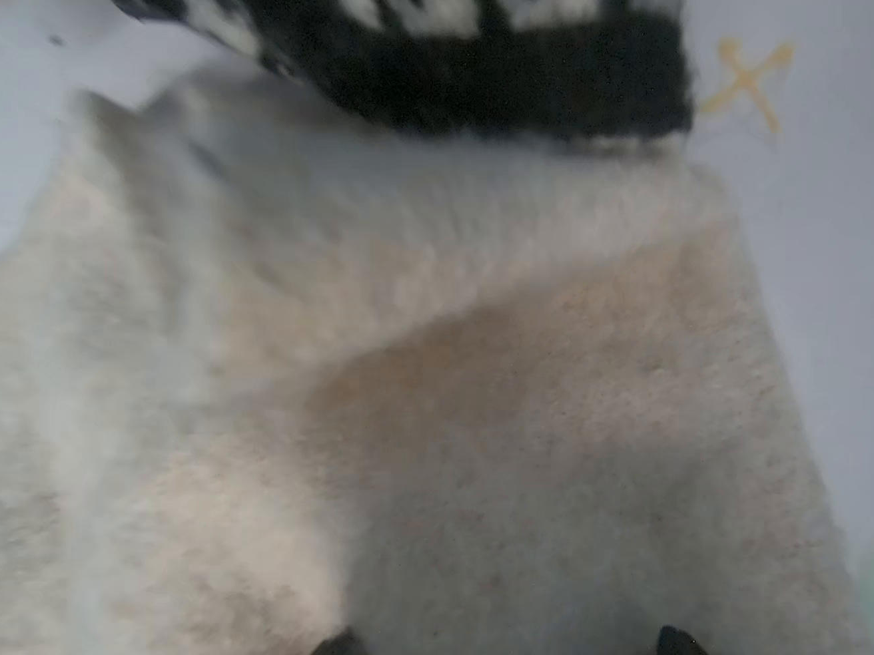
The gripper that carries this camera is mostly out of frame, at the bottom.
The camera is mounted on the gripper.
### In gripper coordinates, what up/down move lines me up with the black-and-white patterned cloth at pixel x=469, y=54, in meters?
up: 0.10 m

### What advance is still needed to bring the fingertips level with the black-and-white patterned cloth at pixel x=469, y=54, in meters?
0.03 m

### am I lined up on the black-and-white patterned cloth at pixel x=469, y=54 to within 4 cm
nope

